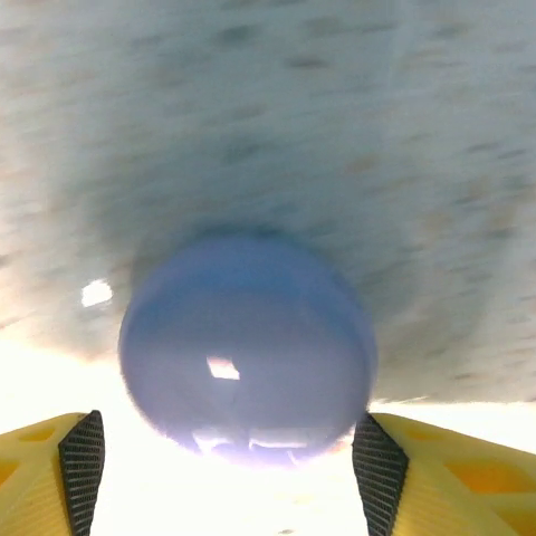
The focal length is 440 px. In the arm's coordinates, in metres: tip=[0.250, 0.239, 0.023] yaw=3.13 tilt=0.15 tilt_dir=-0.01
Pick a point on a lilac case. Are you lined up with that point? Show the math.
Lilac case: at (248, 335)
Spot straight below the gripper: (228, 434)
Gap right in the picture ≈ 0.004 m
Gap up in the picture ≈ 0.025 m
Picture right, in the arm's axes = (cos(yaw), sin(yaw)) = (cos(3.13), sin(3.13)) = (-1.000, 0.012)
Picture up, in the arm's axes = (-sin(yaw), cos(yaw)) = (-0.012, -1.000)
Move = gap right * picture right + gap up * picture up = 0.004 * (-1.000, 0.012) + 0.025 * (-0.012, -1.000) = (-0.004, -0.025) m
Goal = tip + move = (0.250, 0.239) + (-0.004, -0.025) = (0.246, 0.214) m
Length of the move = sqrt((-0.004)^2 + (-0.025)^2) = 0.025 m
Lined up (within 0.02 m)? 0.025 >= 0.02, so no
